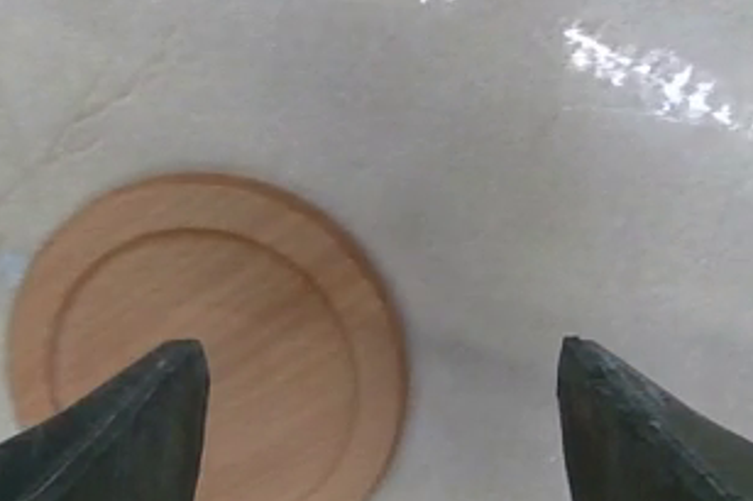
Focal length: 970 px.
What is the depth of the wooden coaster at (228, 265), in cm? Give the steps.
Actual size ≈ 8.9 cm
Edge pixels: (62, 227), (375, 485)
Size in pixels = √((375 - 62)² + (485 - 227)²) = 406 px
Distance = focal length · actual size / size in pixels = 970 · 8.9 / 406 = 21.3 cm
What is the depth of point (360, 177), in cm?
20.4
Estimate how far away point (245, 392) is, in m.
0.213
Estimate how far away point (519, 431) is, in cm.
21.3
